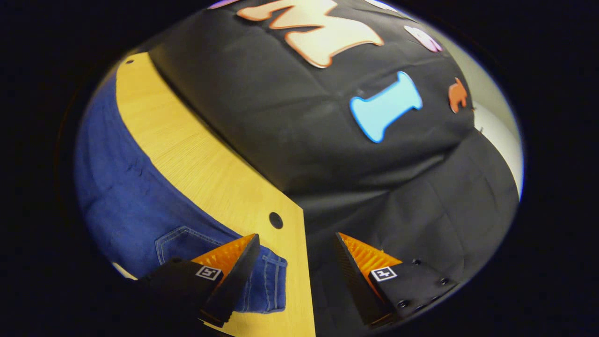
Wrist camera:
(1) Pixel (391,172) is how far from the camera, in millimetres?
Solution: 512 mm.
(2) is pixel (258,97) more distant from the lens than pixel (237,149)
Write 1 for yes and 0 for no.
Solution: 0
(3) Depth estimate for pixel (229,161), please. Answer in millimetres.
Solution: 371 mm.
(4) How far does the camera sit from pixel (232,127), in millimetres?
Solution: 352 mm.
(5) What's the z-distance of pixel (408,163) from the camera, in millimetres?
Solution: 494 mm.
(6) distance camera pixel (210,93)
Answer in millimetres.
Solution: 280 mm.
